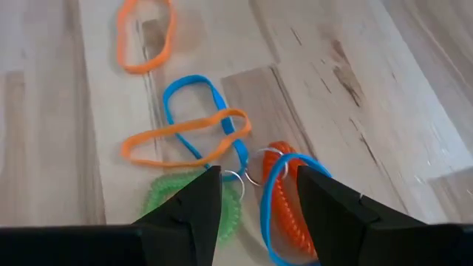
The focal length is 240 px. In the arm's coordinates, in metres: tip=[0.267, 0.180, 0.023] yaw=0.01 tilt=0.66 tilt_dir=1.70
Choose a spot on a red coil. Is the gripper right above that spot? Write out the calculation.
Red coil: at (290, 219)
Where the gripper would land: (265, 177)
Gap right in the picture ~ 0.013 m
Gap up in the picture ~ -0.021 m
Picture right, in the arm's axes = (cos(yaw), sin(yaw)) = (cos(0.01), sin(0.01)) = (1.000, 0.010)
Picture up, in the arm's axes = (-sin(yaw), cos(yaw)) = (-0.010, 1.000)
Move = gap right * picture right + gap up * picture up = 0.013 * (1.000, 0.010) + (-0.021) * (-0.010, 1.000) = (0.013, -0.021) m
Target = tip + move = (0.267, 0.180) + (0.013, -0.021) = (0.280, 0.159) m
Distance to move = sqrt(0.013**2 + (-0.021)**2) = 0.025 m
Lined up (within 0.02 m)? 0.025 >= 0.02, so no
